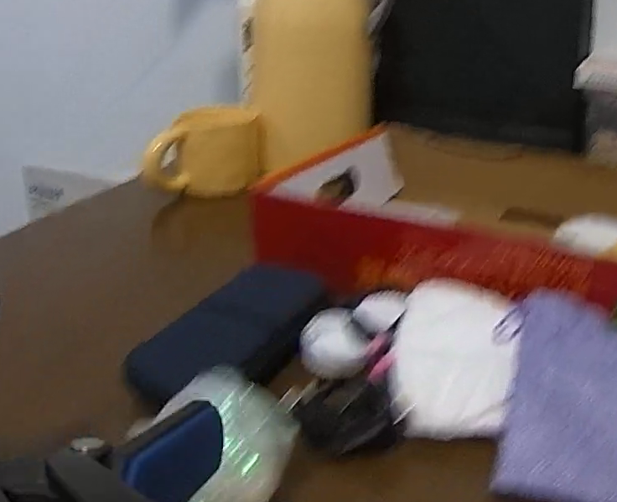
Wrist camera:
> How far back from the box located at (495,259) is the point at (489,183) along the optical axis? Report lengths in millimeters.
~217 mm
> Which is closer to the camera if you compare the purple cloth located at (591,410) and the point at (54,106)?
the purple cloth located at (591,410)
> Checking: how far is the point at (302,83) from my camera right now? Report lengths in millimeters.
~653 mm
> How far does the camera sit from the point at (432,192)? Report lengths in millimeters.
~616 mm
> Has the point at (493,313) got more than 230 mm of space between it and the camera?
yes
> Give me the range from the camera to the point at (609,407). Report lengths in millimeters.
~261 mm
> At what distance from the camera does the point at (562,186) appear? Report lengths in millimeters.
~543 mm
